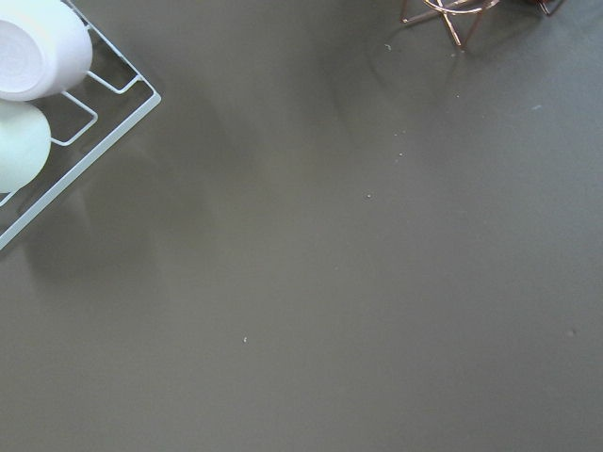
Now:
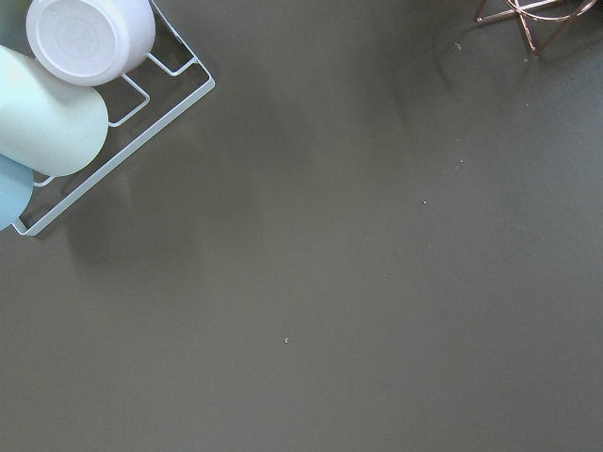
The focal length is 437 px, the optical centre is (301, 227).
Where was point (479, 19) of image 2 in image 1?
[404, 20]
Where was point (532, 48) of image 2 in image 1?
[458, 43]
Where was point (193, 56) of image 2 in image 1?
[137, 74]
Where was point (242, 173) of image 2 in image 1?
[191, 181]
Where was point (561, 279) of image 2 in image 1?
[504, 259]
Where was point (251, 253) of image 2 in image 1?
[204, 258]
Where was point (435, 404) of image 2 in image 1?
[393, 392]
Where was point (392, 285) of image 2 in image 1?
[342, 278]
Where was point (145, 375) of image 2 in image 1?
[106, 386]
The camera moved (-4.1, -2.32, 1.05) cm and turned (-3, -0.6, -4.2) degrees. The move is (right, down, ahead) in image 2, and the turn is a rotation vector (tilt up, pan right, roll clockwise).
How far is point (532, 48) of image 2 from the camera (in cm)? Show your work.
In image 1: (458, 43)
Lens distortion: small
Corrected for the turn = (458, 43) rotated by (3, 0.6, 4.2) degrees = (481, 27)
Disparity in x = 481 - 532 = -51 px
Pixels from centre = 481 - 301 = 180 px
Depth = (focal length * move right - pixels from centre * move ahead) / disparity = (437 * (-4.1) - 180 * 1.05) / (-51) = (-1791.7 - 189) / (-51) = -1980.7 / (-51) = 38.8 cm
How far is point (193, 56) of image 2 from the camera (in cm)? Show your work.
In image 1: (137, 74)
Lens distortion: small
Corrected for the turn = (137, 74) rotated by (3, 0.6, 4.2) degrees = (152, 37)
Disparity in x = 152 - 193 = -41 px
Pixels from centre = 152 - 301 = -149 px
Depth = (focal length * move right - pixels from centre * move ahead) / disparity = (437 * (-4.1) - (-149) * 1.05) / (-41) = (-1791.7 - (-156.45)) / (-41) = -1635.25 / (-41) = 39.9 cm
